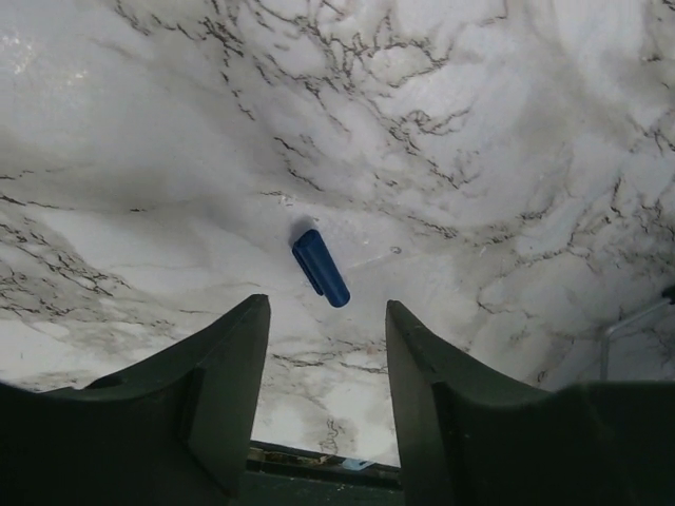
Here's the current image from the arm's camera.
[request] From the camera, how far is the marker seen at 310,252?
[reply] 7 inches
